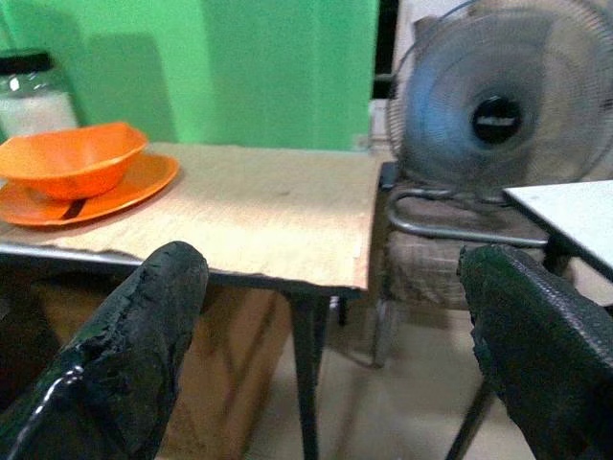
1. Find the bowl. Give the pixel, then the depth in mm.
(72, 158), 571 mm
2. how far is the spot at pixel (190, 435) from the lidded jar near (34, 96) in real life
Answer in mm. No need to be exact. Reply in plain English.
Taking depth into account, the lidded jar near (34, 96) and the spot at pixel (190, 435) are 669 mm apart.
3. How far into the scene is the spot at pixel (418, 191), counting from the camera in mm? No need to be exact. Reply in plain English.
Relative to the camera, the spot at pixel (418, 191) sits at a depth of 1013 mm.
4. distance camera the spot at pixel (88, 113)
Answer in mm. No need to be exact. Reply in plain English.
Measured from the camera, the spot at pixel (88, 113) is 701 mm away.
